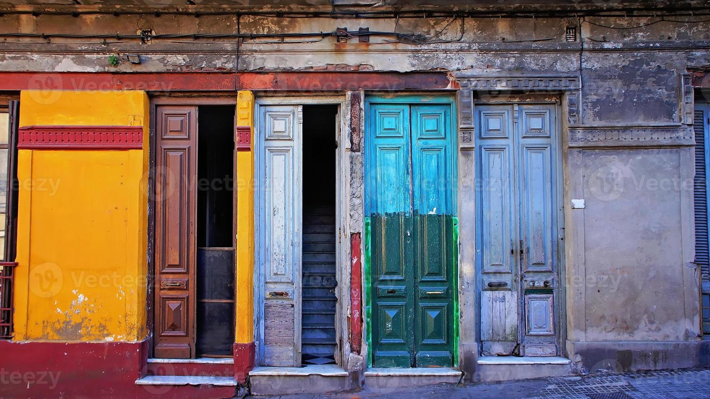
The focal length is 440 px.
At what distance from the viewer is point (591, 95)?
513 cm

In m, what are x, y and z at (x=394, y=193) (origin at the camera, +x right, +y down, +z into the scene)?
(0.46, -0.08, 5.27)

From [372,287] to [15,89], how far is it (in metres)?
4.69

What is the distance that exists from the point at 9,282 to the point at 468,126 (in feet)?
18.2

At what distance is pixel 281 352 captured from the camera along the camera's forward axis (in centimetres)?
521

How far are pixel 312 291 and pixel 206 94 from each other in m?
2.84

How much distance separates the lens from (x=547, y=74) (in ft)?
16.8

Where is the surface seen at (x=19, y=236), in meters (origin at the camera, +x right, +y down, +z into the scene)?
(-3.80, 0.42, 5.04)

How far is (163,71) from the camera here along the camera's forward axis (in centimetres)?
513

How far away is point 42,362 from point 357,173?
160 inches

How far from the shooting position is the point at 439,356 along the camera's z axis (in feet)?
17.0

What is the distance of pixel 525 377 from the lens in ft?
16.5

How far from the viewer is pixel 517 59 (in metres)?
5.15

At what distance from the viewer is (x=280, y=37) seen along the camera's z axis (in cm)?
517

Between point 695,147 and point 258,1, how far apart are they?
17.4 feet

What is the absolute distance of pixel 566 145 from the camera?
5.14 meters

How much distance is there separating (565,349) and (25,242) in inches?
248

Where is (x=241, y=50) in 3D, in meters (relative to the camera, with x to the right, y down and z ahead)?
(-1.32, -1.74, 5.16)
